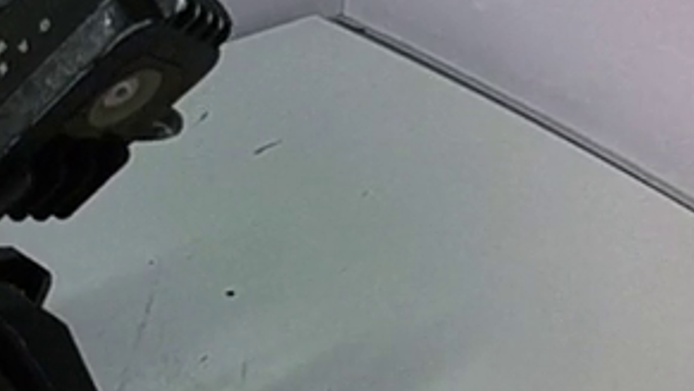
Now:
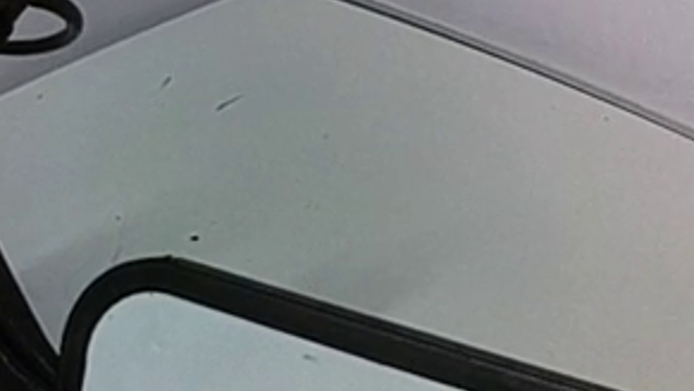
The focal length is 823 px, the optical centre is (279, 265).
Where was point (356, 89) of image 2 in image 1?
[394, 145]
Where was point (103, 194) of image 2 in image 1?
[135, 234]
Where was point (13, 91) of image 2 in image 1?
hidden
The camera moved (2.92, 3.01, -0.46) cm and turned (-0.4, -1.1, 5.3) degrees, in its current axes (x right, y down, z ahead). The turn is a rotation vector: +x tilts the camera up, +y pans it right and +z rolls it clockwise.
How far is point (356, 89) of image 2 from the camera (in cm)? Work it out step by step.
In image 1: (394, 145)
Lens distortion: small
With the camera's turn undone = (394, 145) rotated by (0.4, 1.1, -5.3) degrees = (398, 128)
Disparity in x = 398 - 356 = 42 px
Pixels from centre = 398 - 279 = 119 px
Depth = (focal length * move right - pixels from centre * move ahead) / disparity = (823 * 2.92 - 119 * (-0.46)) / 42 = (2403.16 - (-54.74)) / 42 = 2457.9 / 42 = 58.5 cm
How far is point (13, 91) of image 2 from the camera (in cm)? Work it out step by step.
In image 1: hidden, so can't triangulate
Depth ≈ 63.9 cm
